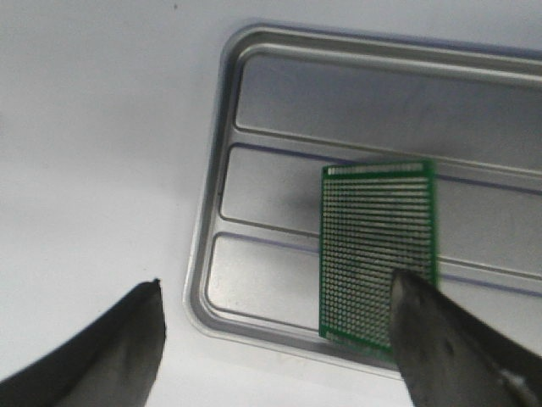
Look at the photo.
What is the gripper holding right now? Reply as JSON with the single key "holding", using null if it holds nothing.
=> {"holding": null}
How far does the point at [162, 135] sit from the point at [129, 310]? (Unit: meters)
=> approx. 0.119 metres
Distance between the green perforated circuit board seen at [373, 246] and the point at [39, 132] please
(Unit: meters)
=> approx. 0.170 metres
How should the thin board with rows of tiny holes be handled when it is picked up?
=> Grip it gently by its edges so that it doesn't bend or get scratched.
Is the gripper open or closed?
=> The gripper is open, with its two dark fingers apart.
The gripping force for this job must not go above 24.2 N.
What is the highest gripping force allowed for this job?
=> The highest gripping force allowed is 24.2 N.
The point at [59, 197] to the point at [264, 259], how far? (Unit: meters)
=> approx. 0.106 metres
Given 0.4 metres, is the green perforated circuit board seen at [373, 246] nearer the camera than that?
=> yes
